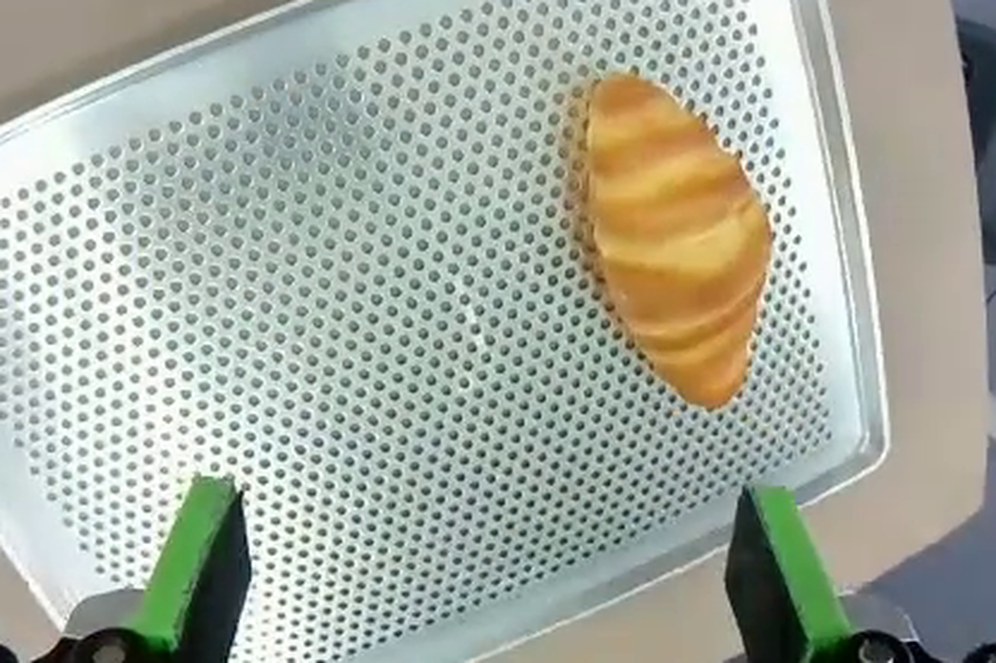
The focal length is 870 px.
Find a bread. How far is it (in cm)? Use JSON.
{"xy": [676, 214], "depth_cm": 30.7}
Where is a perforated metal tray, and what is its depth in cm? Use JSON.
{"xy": [283, 259], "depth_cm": 32.1}
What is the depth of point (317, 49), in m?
0.301
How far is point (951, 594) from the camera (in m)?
1.838
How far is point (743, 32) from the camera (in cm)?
34.0
